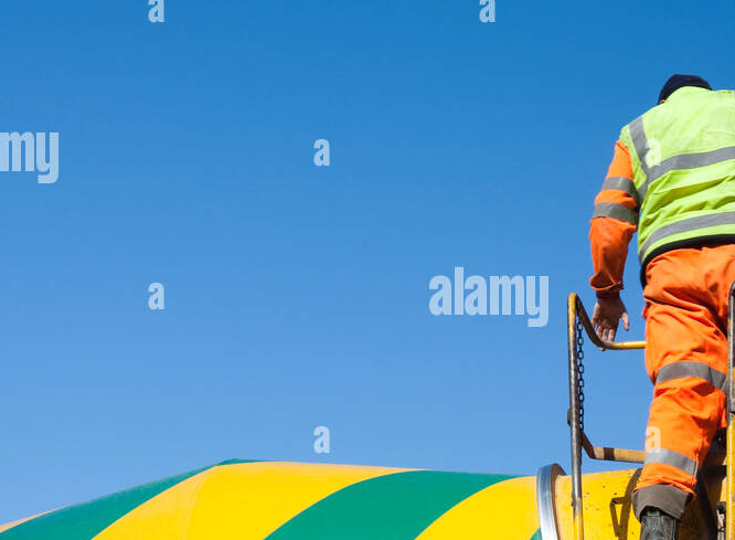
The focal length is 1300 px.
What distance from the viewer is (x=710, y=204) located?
645 centimetres

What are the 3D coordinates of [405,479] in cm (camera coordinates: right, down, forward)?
(22, 121, 743)

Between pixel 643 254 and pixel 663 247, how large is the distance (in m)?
0.16

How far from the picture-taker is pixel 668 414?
611 centimetres

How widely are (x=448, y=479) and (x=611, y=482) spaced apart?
39.4 inches

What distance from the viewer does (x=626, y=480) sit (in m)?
6.79

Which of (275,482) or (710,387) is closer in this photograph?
(710,387)

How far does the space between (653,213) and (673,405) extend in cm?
110

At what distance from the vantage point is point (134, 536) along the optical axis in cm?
713

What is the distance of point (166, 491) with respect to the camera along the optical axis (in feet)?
24.8

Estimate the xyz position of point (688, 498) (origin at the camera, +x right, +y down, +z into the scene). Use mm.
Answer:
(1511, 1077, 5971)

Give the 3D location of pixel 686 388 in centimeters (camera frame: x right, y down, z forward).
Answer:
(154, 57, 613)

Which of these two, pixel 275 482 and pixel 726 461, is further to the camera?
pixel 275 482

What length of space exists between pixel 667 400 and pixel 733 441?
0.41m

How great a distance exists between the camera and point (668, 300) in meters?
6.40

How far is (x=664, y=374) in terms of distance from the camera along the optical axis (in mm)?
6228

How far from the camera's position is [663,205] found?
6622 mm

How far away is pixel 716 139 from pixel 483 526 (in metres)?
2.35

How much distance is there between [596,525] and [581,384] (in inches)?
28.8

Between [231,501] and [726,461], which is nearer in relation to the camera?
[726,461]

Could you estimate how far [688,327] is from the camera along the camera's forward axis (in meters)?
6.27
